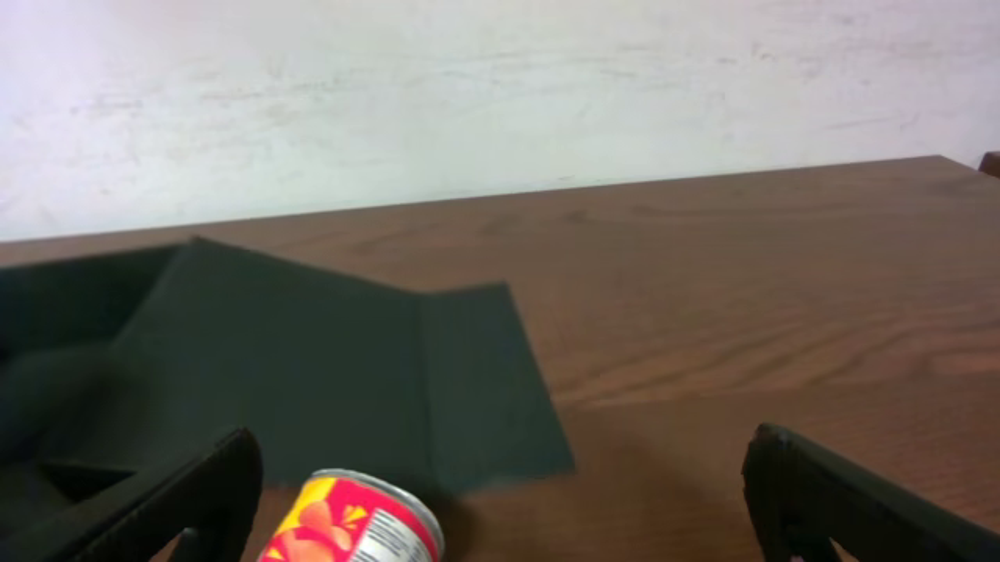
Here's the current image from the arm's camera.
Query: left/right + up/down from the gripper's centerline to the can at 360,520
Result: The offset is 2.0in left and 3.6in down.
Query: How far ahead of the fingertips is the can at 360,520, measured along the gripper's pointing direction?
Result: 2.5in in the pointing direction.
